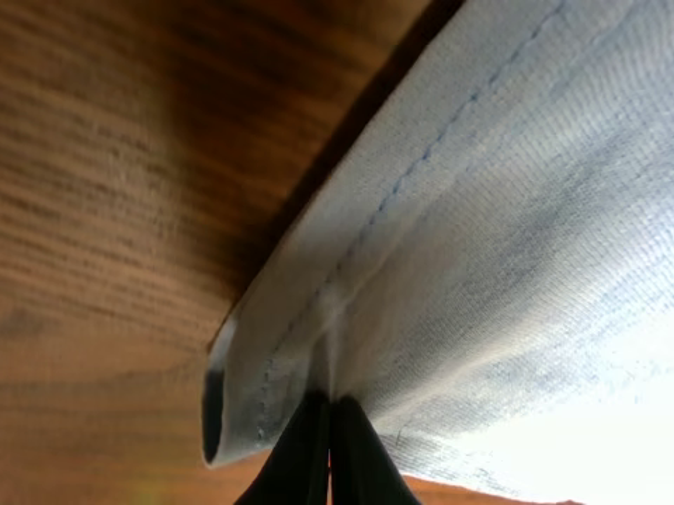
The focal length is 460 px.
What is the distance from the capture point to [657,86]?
2.32 inches

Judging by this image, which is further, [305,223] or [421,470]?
[421,470]

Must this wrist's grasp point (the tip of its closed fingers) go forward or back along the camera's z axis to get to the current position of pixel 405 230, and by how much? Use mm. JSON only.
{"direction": "back", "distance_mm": 24}

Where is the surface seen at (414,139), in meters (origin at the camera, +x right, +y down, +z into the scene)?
(0.010, -0.015, 0.062)

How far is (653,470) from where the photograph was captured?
4.97 inches

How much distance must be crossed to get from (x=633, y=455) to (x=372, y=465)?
0.096 metres

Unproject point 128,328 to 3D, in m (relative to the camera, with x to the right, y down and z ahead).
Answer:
(-0.038, 0.014, 0.082)

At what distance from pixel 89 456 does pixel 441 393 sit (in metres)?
0.086

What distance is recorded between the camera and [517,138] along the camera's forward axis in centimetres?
6.3

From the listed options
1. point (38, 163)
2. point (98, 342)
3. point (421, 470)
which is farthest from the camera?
point (421, 470)

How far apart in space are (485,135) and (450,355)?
0.045 meters

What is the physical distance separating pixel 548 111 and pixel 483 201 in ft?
0.050

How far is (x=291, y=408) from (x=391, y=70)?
2.78 inches

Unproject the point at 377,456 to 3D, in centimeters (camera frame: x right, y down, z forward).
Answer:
(0.6, 3.0, 6.6)

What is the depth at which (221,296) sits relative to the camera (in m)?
0.078

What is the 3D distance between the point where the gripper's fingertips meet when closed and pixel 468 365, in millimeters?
31

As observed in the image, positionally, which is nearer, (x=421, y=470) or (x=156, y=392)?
(x=156, y=392)

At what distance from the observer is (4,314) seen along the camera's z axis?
0.079 meters

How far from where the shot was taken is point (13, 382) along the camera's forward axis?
91 mm

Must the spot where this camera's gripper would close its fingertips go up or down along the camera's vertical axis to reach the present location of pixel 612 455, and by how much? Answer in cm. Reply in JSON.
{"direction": "down", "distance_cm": 2.0}

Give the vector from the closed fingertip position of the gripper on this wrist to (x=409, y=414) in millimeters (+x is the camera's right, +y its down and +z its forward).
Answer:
(18, 3, 7)

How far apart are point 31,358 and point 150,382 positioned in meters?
0.022

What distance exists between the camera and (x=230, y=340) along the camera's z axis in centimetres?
8.5

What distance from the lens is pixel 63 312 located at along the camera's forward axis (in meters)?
0.079

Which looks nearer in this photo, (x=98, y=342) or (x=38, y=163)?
(x=38, y=163)

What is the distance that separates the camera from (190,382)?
3.64 inches

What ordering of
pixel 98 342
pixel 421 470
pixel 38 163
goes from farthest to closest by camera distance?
pixel 421 470 > pixel 98 342 > pixel 38 163
